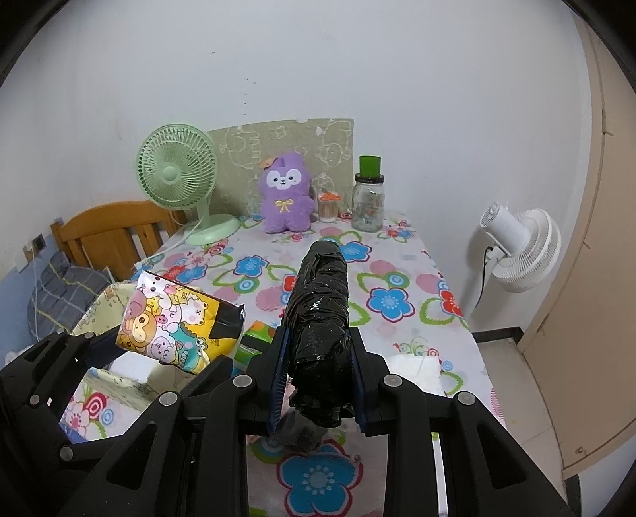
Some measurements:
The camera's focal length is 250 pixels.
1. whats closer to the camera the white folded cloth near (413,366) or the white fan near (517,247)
The white folded cloth
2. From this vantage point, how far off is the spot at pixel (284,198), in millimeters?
Approx. 586 mm
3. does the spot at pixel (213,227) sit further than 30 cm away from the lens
Yes
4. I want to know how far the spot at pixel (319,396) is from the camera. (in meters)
Approx. 0.089 m
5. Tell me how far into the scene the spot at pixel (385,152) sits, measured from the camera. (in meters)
Approx. 0.617 m
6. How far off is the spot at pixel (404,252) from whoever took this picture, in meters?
Approx. 0.518 m
